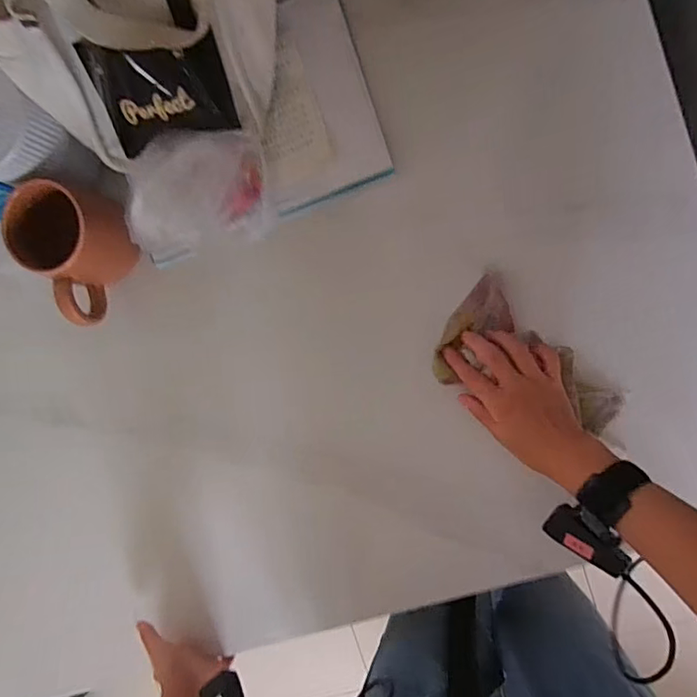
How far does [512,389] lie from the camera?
1.468ft

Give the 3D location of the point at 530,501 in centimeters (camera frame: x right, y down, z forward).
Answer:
(19.5, 16.6, 52.2)

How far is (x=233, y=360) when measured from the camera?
20.83 inches

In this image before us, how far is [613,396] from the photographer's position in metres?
0.467

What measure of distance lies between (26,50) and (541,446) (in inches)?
20.37

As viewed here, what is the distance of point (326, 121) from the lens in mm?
496

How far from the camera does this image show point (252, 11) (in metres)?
0.430

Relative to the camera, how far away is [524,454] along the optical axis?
1.436 ft

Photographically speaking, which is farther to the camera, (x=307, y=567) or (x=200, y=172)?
(x=307, y=567)

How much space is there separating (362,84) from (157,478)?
44.3 cm

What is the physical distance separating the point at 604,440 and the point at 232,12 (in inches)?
19.18

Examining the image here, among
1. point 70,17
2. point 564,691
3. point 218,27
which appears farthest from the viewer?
point 564,691

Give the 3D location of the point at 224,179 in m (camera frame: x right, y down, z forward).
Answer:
(-0.111, -0.149, 0.474)

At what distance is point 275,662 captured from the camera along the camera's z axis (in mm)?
680

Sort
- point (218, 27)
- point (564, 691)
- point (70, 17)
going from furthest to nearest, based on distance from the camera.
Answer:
point (564, 691) > point (218, 27) > point (70, 17)

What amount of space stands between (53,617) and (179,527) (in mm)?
836

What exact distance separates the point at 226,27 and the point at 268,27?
1.46 inches

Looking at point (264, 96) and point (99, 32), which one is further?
point (264, 96)

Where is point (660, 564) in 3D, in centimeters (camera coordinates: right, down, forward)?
(22.6, 15.8, 34.8)

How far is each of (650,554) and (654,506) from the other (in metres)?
0.035

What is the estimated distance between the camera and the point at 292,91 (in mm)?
499

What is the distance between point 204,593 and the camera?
547mm
